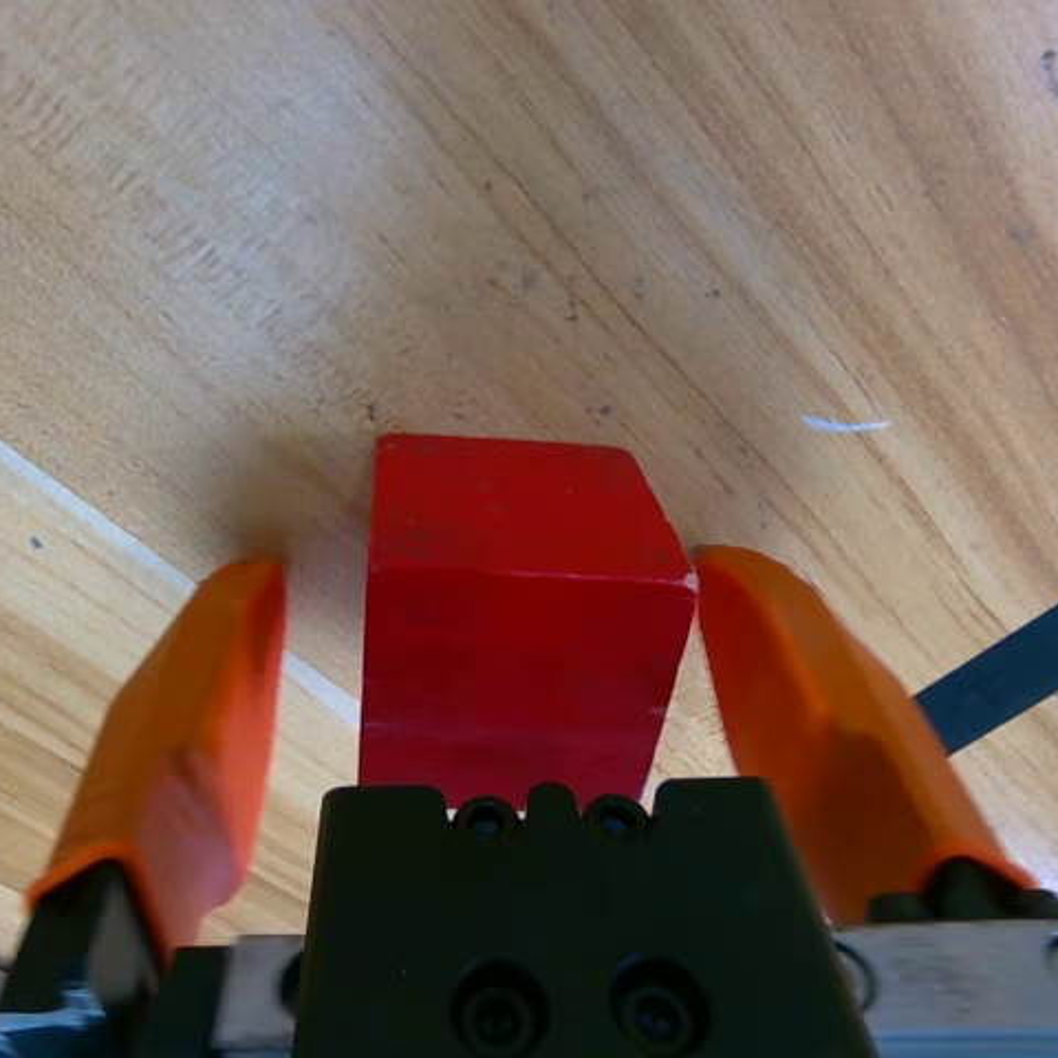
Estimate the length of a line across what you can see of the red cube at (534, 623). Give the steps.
True span ≈ 3.9 cm
Endpoints: (367, 615), (688, 631)
Apparent span = sqrt((688 - 367)^2 + (631 - 615)^2) = 321 px
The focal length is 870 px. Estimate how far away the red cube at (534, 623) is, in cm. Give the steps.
Distance = focal length * true span / apparent span = 870 * 3.9 / 321 = 10.6 cm
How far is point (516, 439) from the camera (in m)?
0.137
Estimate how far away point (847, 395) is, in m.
0.135
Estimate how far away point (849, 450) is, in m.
0.140
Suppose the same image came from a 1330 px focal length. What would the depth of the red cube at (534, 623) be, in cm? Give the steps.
Distance = focal length * true span / apparent span = 1330 * 3.9 / 321 = 16.2 cm
